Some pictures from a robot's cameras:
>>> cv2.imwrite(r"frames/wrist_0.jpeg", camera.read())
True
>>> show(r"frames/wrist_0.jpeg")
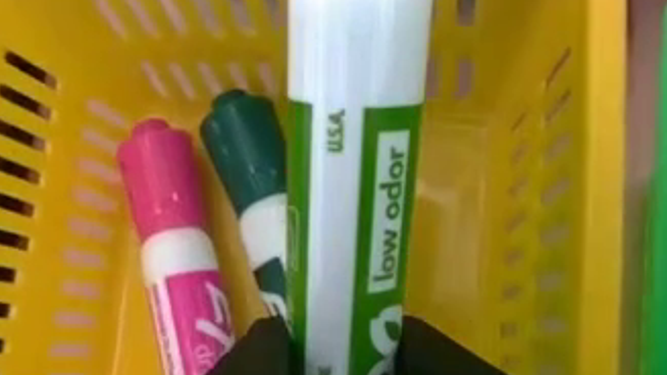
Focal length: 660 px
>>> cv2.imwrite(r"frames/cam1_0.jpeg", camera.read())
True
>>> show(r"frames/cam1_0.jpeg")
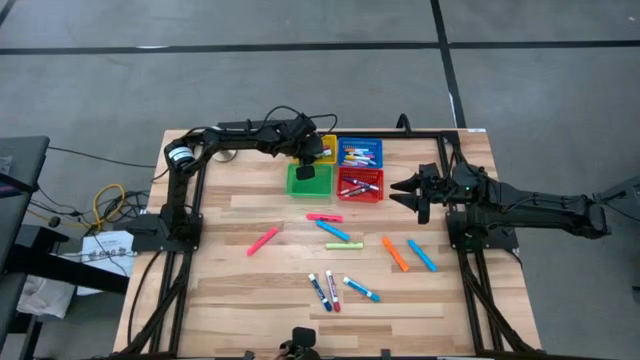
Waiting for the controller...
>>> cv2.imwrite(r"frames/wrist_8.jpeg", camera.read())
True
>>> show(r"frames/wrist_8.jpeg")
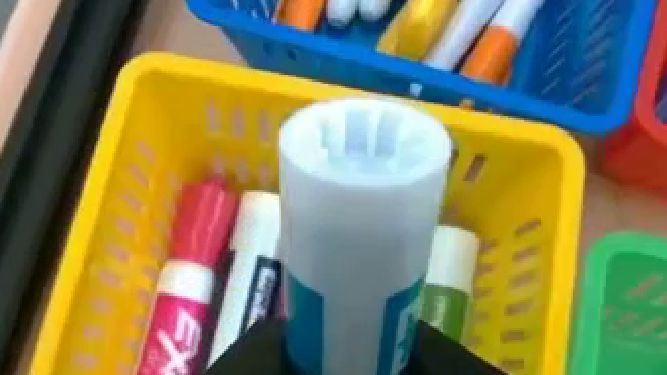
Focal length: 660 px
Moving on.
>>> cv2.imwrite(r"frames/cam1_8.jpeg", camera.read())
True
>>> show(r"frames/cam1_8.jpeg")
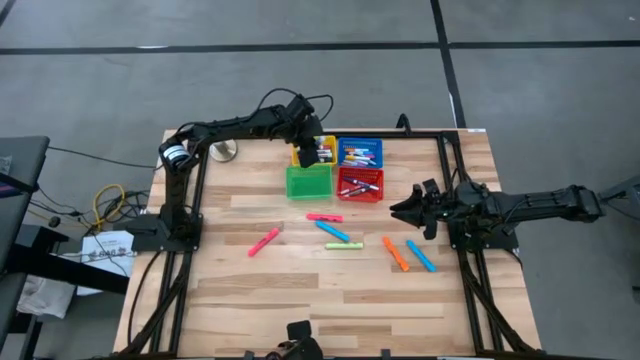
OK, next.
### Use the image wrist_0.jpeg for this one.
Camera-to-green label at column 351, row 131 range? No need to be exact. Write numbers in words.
Eight centimetres

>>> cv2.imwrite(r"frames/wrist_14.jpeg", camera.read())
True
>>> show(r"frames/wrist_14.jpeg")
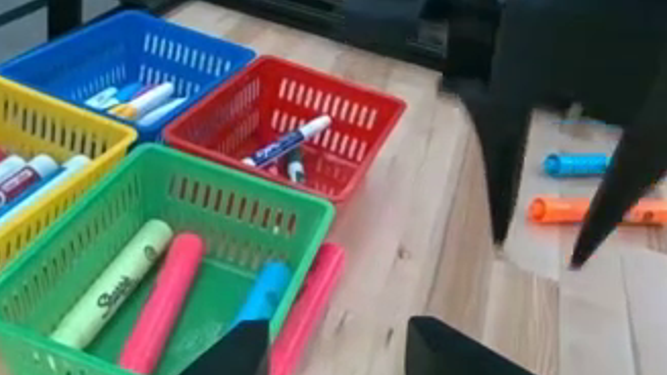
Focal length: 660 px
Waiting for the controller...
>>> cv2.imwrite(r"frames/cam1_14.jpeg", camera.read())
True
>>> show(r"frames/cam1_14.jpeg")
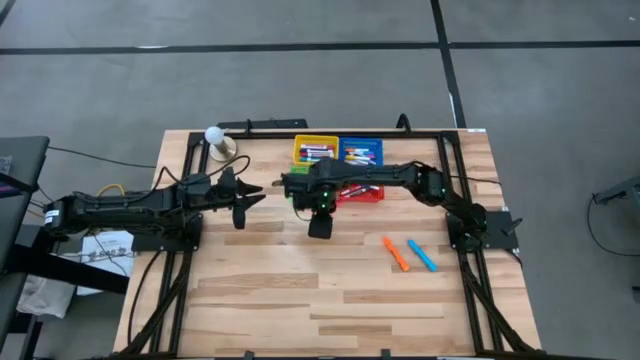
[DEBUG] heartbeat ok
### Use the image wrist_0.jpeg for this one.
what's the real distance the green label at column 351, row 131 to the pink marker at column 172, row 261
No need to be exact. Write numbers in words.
Seven centimetres

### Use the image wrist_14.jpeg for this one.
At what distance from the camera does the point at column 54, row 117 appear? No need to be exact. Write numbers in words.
Thirty-eight centimetres

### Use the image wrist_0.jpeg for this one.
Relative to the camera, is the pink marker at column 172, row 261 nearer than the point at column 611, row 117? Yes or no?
No

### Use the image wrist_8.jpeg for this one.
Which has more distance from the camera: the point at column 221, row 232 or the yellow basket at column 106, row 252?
The point at column 221, row 232

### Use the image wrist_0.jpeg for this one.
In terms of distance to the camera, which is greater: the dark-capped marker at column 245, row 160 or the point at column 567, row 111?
The dark-capped marker at column 245, row 160

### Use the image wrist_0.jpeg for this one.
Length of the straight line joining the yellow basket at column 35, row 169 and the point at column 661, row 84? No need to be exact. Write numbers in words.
Eleven centimetres

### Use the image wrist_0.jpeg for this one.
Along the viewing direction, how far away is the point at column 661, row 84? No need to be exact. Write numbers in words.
Nine centimetres

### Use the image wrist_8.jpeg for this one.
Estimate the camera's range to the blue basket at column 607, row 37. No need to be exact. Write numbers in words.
Eighteen centimetres

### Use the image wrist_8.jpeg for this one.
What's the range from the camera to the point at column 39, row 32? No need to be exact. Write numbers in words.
Twenty-two centimetres

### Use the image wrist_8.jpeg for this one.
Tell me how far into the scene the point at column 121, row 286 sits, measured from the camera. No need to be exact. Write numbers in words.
Seventeen centimetres

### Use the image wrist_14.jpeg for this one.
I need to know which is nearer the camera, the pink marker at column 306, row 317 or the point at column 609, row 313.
The pink marker at column 306, row 317

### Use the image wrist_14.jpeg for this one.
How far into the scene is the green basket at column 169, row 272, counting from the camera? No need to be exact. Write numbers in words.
Thirty-three centimetres

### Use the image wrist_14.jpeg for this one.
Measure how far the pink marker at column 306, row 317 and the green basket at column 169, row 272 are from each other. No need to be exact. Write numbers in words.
Seven centimetres

